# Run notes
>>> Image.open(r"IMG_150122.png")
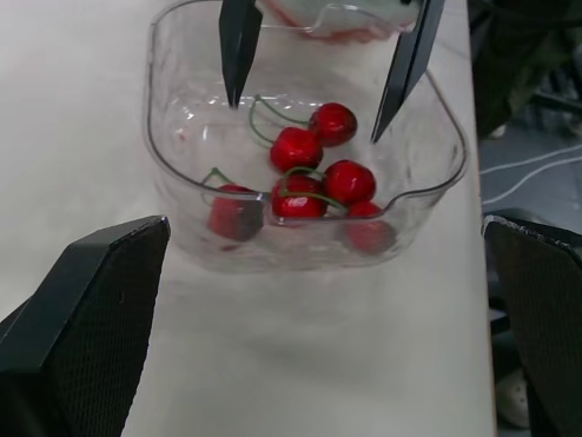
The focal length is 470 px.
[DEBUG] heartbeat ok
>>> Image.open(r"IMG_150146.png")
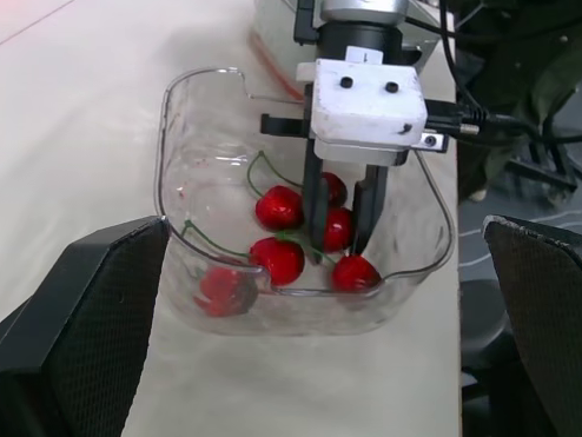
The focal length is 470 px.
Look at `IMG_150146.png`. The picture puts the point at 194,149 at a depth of 33.3 centimetres.
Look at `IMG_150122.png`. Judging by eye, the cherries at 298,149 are 27.4 centimetres from the camera.
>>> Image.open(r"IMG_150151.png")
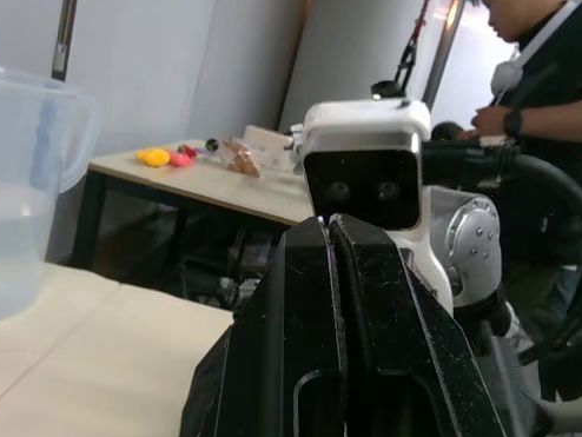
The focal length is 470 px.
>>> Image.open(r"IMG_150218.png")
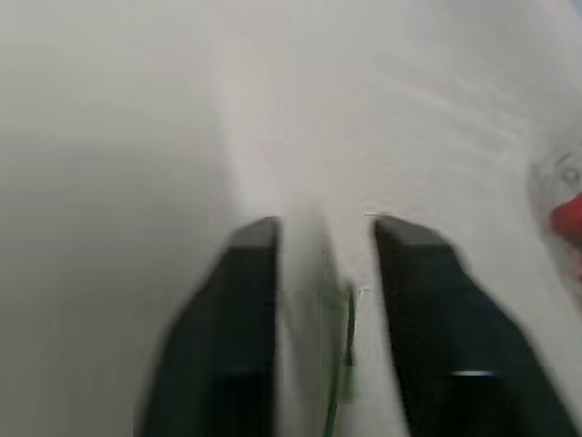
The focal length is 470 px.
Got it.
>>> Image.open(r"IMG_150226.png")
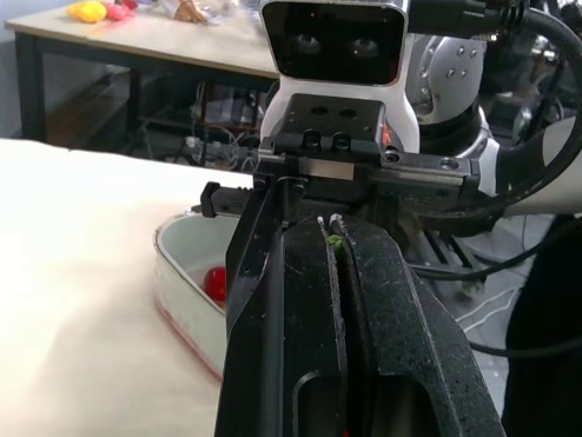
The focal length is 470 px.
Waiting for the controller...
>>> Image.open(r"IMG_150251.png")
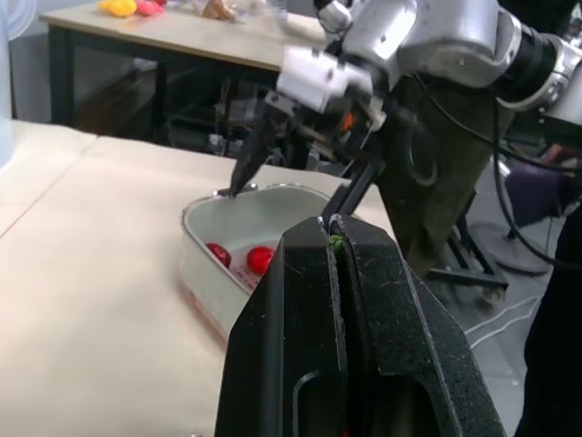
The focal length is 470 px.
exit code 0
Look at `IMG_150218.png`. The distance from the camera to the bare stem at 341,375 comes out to 10.4 centimetres.
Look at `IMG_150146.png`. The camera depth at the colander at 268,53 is 41.0 centimetres.
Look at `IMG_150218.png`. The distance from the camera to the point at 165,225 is 9.5 centimetres.
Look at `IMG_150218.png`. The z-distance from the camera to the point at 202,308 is 6.8 centimetres.
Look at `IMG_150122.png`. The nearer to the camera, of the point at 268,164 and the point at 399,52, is the point at 399,52.
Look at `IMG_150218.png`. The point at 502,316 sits 6.9 centimetres from the camera.
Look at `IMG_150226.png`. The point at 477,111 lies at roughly 28.9 centimetres from the camera.
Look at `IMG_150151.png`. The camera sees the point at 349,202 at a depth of 18.2 centimetres.
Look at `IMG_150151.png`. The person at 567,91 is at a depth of 98.3 centimetres.
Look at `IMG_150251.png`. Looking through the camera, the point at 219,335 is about 36.3 centimetres away.
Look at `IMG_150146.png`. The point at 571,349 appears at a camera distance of 7.4 centimetres.
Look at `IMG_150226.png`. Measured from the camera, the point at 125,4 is 143.8 centimetres away.
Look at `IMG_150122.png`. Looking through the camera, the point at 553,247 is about 7.9 centimetres away.
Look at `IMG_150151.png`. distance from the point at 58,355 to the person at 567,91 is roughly 105.9 centimetres
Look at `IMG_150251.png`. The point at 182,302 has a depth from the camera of 38.4 centimetres.
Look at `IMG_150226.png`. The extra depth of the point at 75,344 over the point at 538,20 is 21.8 centimetres.
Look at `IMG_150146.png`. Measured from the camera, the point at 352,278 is 26.3 centimetres away.
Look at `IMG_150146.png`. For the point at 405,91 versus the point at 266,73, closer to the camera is the point at 405,91.
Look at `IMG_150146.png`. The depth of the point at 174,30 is 43.9 centimetres.
